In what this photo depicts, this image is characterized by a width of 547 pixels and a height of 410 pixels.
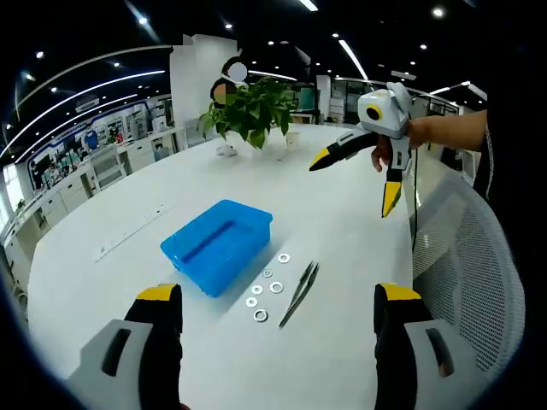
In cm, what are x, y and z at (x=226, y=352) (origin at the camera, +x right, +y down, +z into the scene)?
(-6.1, 17.7, 15.7)

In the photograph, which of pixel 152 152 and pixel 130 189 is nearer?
pixel 130 189

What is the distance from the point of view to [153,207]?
1.430 ft

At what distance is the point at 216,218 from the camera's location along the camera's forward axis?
0.344 meters

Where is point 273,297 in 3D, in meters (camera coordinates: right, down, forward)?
(-0.006, 0.129, 0.229)

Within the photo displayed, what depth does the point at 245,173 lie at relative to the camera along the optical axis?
60.2 centimetres

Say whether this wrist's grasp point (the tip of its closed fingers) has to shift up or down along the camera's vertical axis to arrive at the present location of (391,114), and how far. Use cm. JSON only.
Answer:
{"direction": "up", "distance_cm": 18.5}

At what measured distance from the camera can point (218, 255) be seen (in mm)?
293

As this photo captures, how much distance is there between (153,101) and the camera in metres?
3.168

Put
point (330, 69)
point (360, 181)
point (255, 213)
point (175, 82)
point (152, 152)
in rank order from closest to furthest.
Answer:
point (255, 213)
point (360, 181)
point (152, 152)
point (175, 82)
point (330, 69)

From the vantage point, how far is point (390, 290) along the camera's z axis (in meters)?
0.083

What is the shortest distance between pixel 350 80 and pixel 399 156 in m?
6.990

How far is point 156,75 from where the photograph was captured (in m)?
2.818

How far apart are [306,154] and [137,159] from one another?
2.255 meters

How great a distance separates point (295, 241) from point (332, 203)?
16.1 centimetres

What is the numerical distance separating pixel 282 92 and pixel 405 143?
55.2cm

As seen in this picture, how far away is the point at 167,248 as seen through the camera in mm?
247

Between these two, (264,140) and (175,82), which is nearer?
(264,140)

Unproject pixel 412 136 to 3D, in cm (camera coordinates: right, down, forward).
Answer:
(23.3, -11.9, 23.0)

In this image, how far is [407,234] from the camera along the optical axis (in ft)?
1.030

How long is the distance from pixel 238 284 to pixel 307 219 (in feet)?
0.652

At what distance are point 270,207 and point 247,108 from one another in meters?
0.370

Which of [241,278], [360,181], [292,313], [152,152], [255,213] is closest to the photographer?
[292,313]

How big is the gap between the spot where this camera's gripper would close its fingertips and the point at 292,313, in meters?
0.125

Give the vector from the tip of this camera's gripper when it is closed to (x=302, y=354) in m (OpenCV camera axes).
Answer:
(0.027, 0.116, 0.040)

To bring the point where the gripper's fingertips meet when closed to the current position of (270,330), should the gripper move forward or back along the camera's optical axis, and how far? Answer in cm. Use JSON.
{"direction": "forward", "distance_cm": 7.0}

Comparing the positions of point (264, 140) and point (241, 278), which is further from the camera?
point (264, 140)
